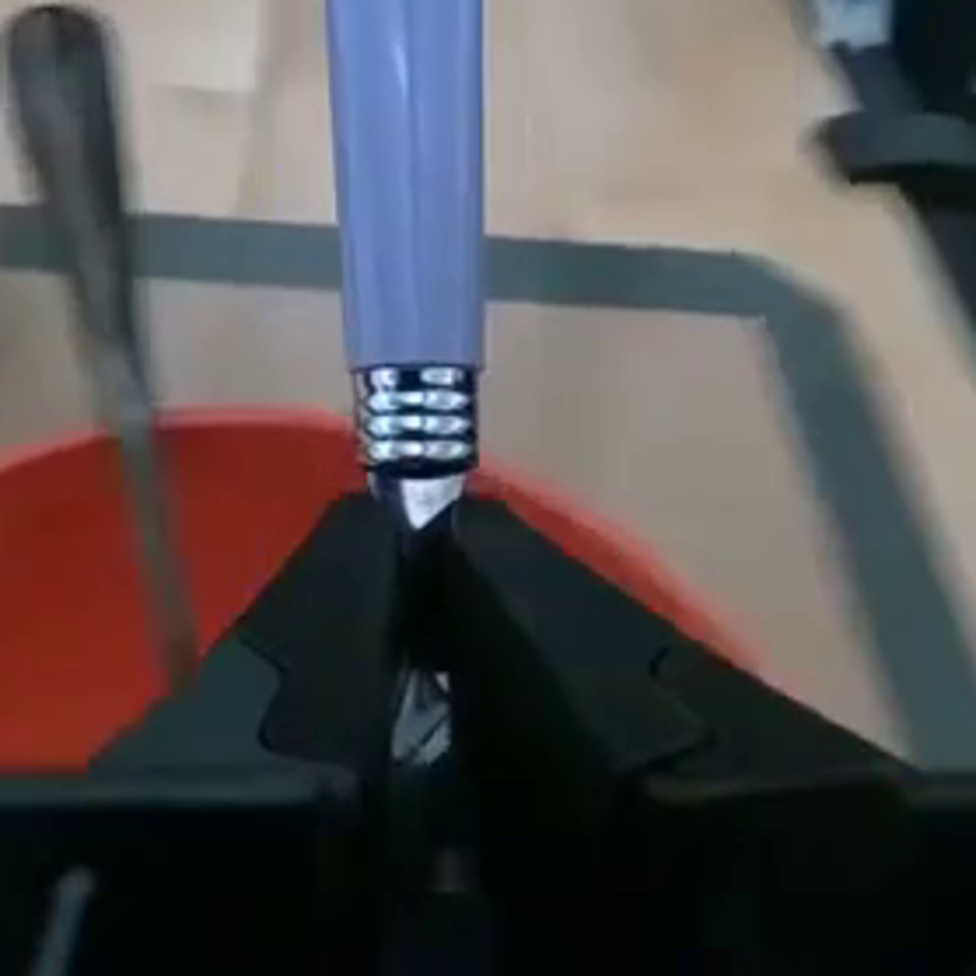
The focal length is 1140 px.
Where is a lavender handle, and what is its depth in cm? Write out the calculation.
Location: (397, 68)
Opposite edges: (334, 122), (481, 122)
Apparent size = 481 - 334 = 147 px
Physical size ~ 1.4 cm
Depth = focal length * physical size / apparent size = 1140 * 1.4 / 147 = 10.9 cm
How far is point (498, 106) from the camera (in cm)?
36.0
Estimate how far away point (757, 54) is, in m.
0.395
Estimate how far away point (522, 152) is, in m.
0.345
